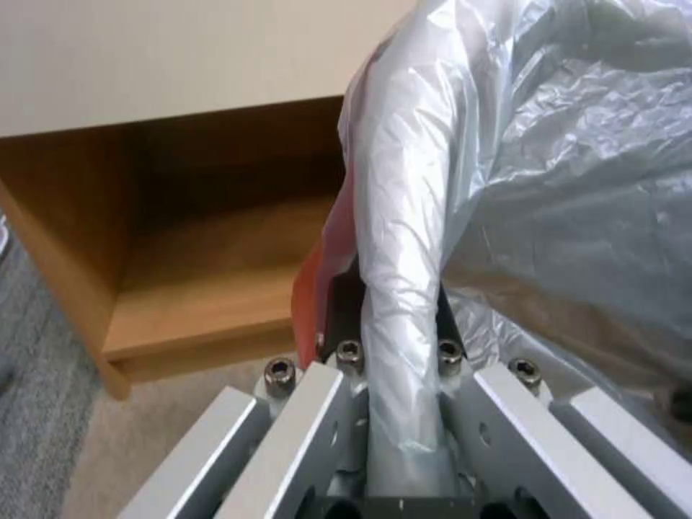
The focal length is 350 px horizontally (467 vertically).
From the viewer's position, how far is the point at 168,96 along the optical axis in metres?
0.21

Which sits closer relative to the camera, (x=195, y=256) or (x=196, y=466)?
(x=196, y=466)

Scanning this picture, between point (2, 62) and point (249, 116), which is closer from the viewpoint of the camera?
point (2, 62)

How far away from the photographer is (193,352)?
1.509 ft

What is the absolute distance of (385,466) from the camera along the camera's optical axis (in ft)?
0.30

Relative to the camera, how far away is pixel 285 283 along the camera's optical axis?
0.48 metres

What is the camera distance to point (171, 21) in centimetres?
18.5

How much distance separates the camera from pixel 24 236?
1.032ft

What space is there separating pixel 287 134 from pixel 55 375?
1.417 ft

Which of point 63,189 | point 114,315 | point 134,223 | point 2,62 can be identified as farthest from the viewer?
point 134,223

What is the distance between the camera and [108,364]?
425mm

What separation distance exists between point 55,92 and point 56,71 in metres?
0.01

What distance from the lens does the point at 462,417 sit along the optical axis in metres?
0.09

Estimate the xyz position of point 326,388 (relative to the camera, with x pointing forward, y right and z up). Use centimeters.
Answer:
(8.8, -0.5, -2.4)

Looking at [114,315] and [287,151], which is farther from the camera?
[287,151]

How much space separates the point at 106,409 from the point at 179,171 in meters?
0.32

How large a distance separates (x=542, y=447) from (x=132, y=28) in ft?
0.73

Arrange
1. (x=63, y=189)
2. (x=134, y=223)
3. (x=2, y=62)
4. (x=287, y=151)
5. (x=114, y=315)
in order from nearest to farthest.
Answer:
(x=2, y=62), (x=63, y=189), (x=114, y=315), (x=134, y=223), (x=287, y=151)

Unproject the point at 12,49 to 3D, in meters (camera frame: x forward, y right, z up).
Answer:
(0.177, -0.170, 0.081)

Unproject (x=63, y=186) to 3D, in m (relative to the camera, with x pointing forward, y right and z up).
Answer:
(0.373, -0.306, 0.060)

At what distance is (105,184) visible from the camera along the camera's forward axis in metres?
0.46

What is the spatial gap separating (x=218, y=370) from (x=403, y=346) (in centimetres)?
44.1

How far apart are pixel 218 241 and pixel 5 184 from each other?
250 mm
